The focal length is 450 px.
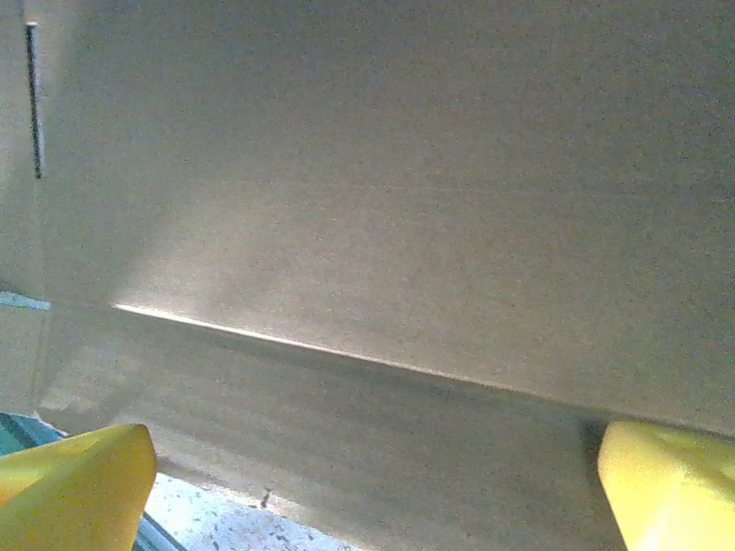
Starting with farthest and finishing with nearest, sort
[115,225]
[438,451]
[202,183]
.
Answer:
[115,225]
[202,183]
[438,451]

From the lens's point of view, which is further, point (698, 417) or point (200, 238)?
point (200, 238)

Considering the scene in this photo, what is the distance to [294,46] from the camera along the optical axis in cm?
12.5

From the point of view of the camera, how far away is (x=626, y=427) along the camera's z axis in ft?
0.279

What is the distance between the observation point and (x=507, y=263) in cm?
10.8

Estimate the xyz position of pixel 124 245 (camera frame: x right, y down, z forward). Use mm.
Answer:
(-90, -13, 165)

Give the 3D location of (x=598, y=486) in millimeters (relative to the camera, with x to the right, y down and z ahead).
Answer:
(54, 49, 106)

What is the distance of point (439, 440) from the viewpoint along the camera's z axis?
11.9 cm

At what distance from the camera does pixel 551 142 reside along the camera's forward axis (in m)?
0.101

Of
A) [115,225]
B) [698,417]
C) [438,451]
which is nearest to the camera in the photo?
[698,417]

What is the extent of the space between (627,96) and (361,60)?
0.210ft

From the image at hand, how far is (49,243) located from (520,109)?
0.616ft

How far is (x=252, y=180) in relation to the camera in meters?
0.137

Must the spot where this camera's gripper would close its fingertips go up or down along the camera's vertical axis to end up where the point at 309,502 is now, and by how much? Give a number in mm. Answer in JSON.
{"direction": "down", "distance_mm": 33}

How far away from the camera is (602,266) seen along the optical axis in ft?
0.326

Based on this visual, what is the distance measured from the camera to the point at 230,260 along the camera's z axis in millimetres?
144

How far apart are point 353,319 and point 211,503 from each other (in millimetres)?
95

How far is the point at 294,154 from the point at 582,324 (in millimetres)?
89

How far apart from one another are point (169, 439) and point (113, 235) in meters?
0.078

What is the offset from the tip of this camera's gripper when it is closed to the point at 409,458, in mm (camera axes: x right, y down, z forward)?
(10, 15, 31)

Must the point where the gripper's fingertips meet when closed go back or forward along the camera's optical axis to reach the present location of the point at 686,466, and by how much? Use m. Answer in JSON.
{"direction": "back", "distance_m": 0.023}

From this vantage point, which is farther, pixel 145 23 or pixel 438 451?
pixel 145 23

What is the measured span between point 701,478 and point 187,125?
0.156 m

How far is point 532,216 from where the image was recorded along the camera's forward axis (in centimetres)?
10.4

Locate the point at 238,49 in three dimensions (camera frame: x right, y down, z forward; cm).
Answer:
(-3.9, -6.9, 13.3)

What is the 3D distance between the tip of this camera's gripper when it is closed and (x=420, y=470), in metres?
0.037

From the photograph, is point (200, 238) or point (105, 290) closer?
point (200, 238)
